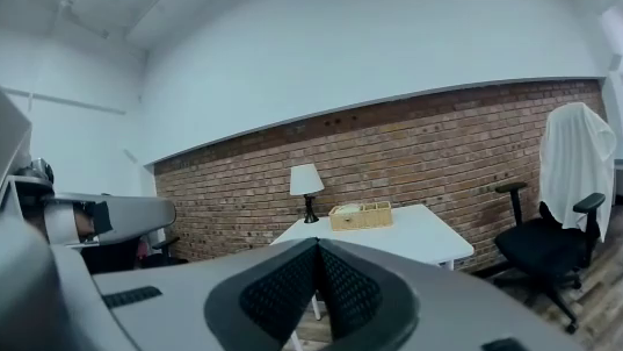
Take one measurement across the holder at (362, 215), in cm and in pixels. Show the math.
True size ≈ 29.3 cm
Opposite edges: (330, 218), (390, 213)
Size in the image = √((390 - 330)² + (218 - 213)²) = 60 px
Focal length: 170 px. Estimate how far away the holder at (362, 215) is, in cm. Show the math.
Depth = focal length · true size / size in the image = 170 · 29.3 / 60 = 83.0 cm
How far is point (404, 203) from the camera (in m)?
1.078
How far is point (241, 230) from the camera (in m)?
1.368
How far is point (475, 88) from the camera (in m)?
0.975
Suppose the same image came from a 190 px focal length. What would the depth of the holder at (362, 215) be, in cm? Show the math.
Depth = focal length · true size / size in the image = 190 · 29.3 / 60 = 92.8 cm
